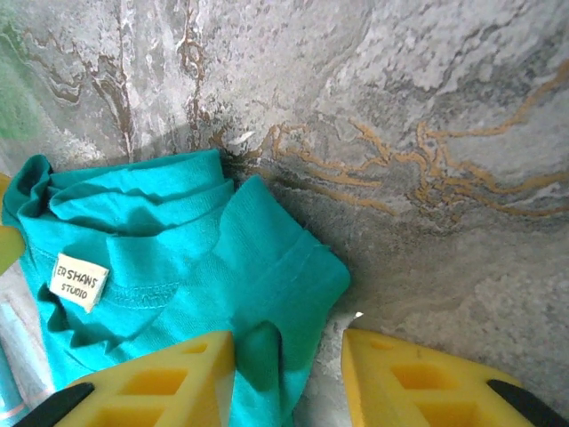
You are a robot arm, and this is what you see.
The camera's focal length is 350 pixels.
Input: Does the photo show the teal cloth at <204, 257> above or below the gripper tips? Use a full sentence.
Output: The teal cloth at <204, 257> appears above the gripper tips in the photo.
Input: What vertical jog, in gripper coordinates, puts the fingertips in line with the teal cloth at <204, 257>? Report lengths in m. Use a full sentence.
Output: The up/down offset of the teal cloth at <204, 257> from the tool axis, in the tool frame, is 0.021 metres up.
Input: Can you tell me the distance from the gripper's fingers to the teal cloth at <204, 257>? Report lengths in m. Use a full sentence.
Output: Measured at the fingertips, my distance to the teal cloth at <204, 257> is 0.033 metres.
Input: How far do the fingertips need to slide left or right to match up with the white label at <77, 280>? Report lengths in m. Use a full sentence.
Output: The TCP must translate sideways to align with the white label at <77, 280>, by 0.080 metres left.
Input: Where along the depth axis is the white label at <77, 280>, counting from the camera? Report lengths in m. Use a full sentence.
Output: From where the picture was taken, the white label at <77, 280> is about 0.131 metres away.
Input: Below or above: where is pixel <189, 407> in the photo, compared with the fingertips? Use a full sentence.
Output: In the photo, pixel <189, 407> is below the fingertips.
